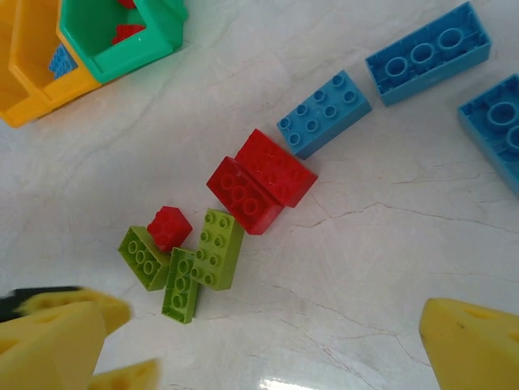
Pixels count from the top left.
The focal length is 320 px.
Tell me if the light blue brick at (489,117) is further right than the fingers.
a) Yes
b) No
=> a)
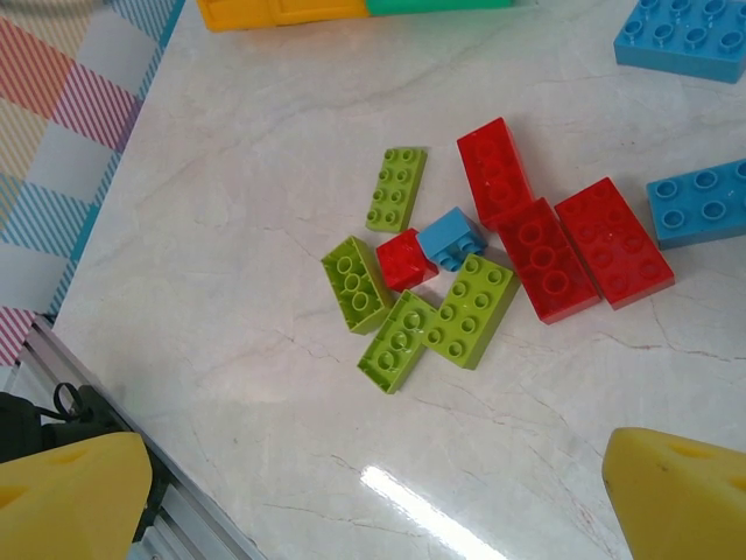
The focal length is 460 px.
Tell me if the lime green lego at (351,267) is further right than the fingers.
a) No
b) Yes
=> a)
